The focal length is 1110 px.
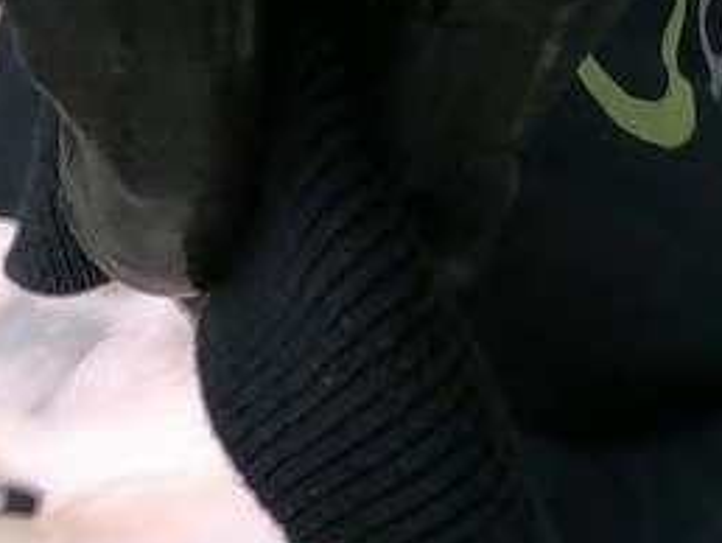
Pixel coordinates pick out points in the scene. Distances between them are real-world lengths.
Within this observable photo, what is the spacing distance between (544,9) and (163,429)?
0.854 metres

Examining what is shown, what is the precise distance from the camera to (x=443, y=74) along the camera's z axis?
0.211 feet

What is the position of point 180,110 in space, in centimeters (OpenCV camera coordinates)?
(-1.0, -0.9, 6.3)

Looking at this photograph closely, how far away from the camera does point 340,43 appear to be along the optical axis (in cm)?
6.6

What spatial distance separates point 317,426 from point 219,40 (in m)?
0.025

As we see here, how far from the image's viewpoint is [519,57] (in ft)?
0.210

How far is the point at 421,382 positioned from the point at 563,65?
20 millimetres

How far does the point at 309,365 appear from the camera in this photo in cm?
6.9

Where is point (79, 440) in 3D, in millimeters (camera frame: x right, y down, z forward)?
(-239, 144, 920)

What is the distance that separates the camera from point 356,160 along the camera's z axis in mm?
67

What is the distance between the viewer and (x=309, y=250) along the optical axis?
68 millimetres

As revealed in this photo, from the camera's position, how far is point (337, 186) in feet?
0.218

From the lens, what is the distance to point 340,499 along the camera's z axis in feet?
0.239

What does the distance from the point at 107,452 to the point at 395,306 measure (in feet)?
2.881

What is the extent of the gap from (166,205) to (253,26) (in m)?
0.014

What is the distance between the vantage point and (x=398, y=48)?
6.4cm

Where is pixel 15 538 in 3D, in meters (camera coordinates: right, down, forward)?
(-0.302, 0.234, 0.932)
